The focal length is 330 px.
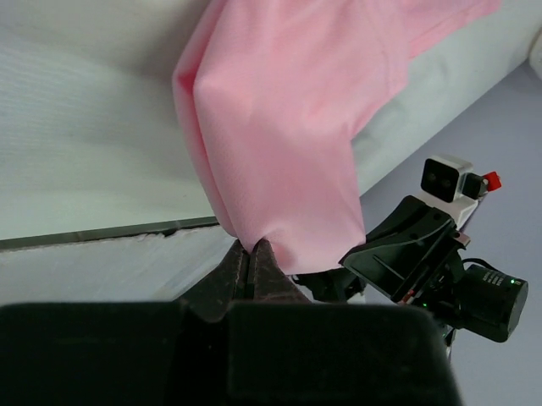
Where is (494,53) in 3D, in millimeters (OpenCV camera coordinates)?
(312, -207, 445)

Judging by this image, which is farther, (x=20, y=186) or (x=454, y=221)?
(x=454, y=221)

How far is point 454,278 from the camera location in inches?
13.99

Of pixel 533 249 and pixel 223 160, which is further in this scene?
pixel 533 249

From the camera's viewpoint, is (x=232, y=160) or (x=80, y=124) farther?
(x=80, y=124)

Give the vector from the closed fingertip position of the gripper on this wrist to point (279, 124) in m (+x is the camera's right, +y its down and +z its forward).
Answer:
(0.013, -0.060, 0.029)

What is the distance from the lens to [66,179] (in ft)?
0.603

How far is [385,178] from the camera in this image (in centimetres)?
78.4

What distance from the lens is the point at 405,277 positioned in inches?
12.83

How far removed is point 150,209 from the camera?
0.871 feet

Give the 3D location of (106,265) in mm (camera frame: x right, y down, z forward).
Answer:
(-142, 53, 297)

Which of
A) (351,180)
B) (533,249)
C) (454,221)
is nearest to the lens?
(351,180)

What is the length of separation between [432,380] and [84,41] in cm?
15.1

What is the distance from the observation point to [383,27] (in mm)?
210

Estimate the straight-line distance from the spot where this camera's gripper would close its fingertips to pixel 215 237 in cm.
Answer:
26.0

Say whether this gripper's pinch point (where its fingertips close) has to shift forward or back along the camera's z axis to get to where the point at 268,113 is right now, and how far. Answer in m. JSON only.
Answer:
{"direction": "forward", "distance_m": 0.021}

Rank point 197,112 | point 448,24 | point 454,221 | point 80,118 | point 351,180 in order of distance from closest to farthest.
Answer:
1. point 197,112
2. point 80,118
3. point 351,180
4. point 448,24
5. point 454,221

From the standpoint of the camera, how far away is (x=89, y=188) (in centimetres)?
20.0

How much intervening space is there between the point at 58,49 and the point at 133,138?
6.6cm

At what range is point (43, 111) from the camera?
5.56 inches

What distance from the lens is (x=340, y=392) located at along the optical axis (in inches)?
1.14

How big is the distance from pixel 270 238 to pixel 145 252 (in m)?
0.209

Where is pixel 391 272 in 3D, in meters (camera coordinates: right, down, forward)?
(0.125, 0.065, 0.325)

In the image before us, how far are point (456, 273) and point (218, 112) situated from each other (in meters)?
0.329

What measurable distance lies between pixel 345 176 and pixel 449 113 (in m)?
0.469

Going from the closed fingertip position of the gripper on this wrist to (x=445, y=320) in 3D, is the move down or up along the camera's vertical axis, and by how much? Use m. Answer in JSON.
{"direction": "down", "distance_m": 0.116}

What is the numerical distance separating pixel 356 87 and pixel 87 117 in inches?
6.43
